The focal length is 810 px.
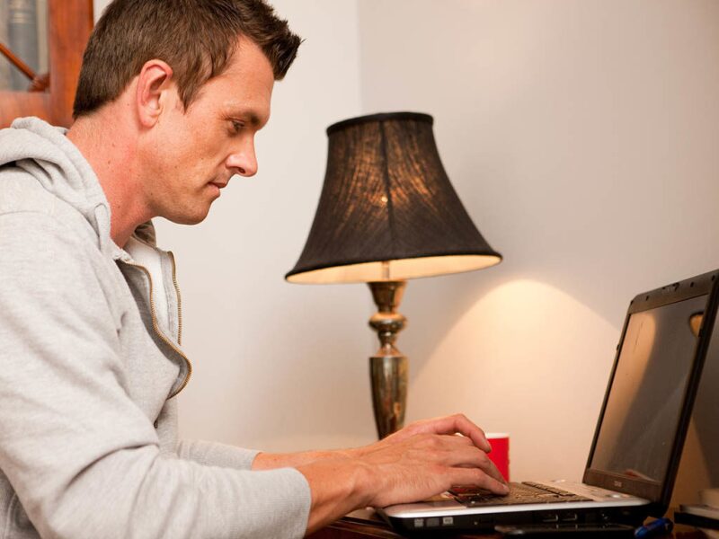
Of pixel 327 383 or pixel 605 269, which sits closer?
pixel 605 269

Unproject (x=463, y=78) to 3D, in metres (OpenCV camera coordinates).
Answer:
(0.24, -0.44, 1.88)

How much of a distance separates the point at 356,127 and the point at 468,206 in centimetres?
40

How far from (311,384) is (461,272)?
0.62 meters

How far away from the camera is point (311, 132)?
2207 mm

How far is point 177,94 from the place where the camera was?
106 centimetres

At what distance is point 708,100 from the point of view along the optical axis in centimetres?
130

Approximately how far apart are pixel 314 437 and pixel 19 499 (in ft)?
4.28

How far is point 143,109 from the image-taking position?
1060mm

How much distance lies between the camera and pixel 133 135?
106 cm

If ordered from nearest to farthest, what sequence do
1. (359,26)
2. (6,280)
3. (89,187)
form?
(6,280) < (89,187) < (359,26)

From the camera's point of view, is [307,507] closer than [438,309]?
Yes

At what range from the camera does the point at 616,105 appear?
1.47m

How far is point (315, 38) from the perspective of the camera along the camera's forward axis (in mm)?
2230

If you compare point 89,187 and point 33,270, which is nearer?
point 33,270

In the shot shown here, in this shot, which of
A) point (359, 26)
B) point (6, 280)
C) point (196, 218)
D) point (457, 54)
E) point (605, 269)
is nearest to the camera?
point (6, 280)

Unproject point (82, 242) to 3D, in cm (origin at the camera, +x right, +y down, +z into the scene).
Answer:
(-30, -3, 87)

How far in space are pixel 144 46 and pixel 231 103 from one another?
0.44 ft

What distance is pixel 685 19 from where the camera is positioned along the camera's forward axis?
1.35 metres

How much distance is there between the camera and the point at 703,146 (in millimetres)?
1308

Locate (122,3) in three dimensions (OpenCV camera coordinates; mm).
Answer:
(-328, -369, 1128)

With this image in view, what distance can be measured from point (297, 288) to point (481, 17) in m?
0.81

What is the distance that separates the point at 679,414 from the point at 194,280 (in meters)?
1.30
